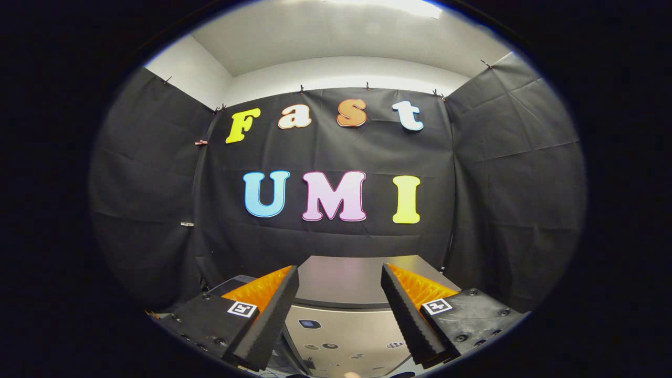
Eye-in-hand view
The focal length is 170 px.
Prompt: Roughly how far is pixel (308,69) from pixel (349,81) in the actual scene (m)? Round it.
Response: about 0.50 metres

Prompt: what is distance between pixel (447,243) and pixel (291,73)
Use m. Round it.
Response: about 1.99 metres

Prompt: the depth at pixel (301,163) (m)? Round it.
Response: about 0.97 metres

